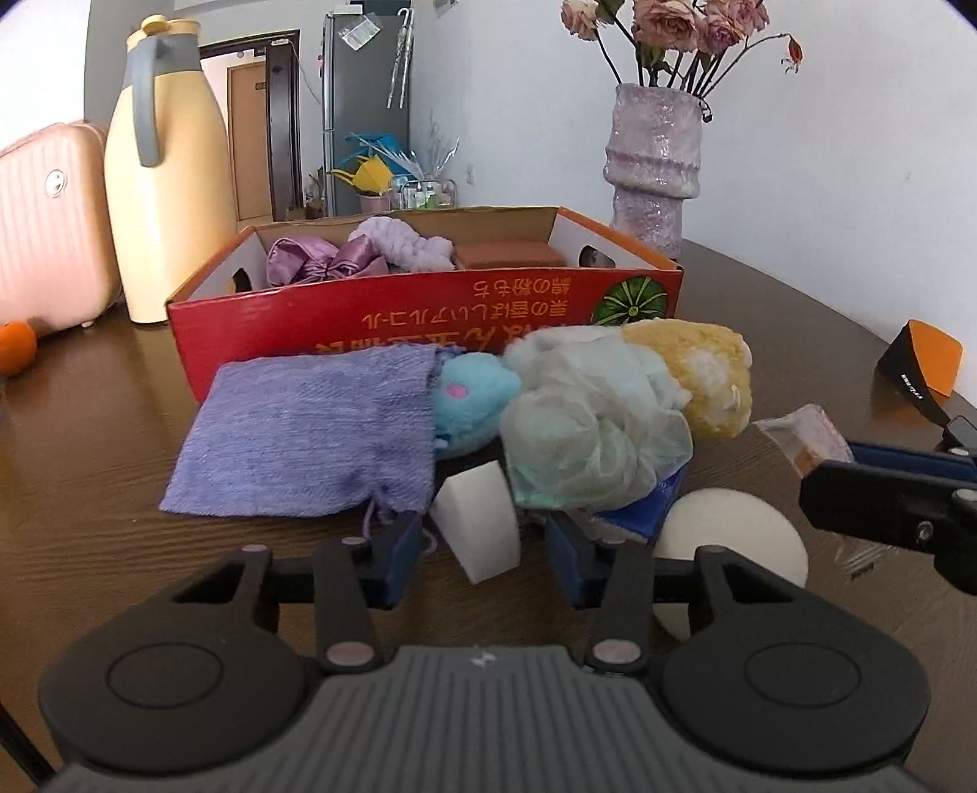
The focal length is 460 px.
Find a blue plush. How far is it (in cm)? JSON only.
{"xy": [469, 400], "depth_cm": 19.4}
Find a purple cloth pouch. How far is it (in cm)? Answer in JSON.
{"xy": [305, 438], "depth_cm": 17.5}
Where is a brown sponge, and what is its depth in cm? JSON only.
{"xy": [510, 251], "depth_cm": 41.8}
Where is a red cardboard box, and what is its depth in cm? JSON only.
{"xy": [422, 324], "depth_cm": 25.1}
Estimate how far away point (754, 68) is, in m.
0.472
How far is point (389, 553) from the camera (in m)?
0.104
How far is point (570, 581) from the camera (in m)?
0.104
